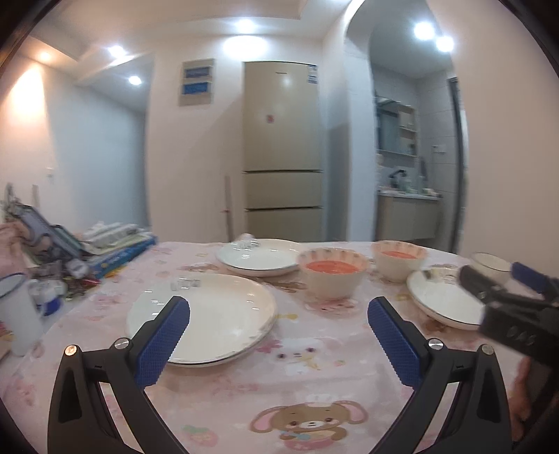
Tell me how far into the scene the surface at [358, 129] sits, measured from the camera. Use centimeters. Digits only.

139.4

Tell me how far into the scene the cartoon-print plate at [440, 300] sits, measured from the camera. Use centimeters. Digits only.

28.5

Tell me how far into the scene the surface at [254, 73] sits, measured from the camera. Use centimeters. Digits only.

112.8

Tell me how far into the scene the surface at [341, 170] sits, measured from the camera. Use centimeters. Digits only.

162.0

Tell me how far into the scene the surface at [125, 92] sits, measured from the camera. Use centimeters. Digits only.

203.8

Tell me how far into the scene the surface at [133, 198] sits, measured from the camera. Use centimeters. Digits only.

309.9

